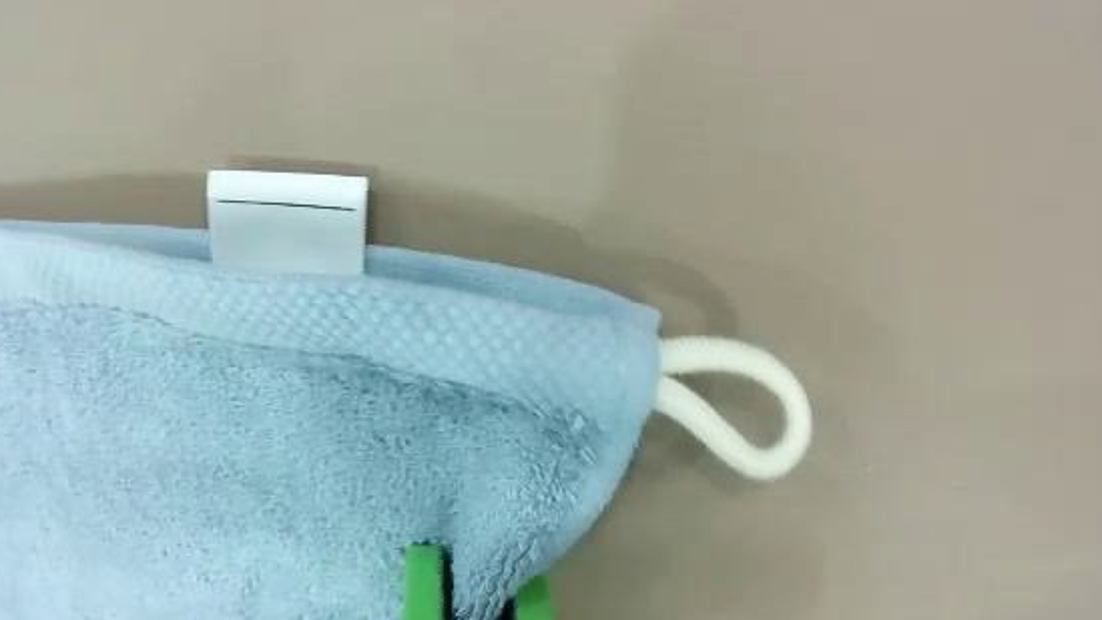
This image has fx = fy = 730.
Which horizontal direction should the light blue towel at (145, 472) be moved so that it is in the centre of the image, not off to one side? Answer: right
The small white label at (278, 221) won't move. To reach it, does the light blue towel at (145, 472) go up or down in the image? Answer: up
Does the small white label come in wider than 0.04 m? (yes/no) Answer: no
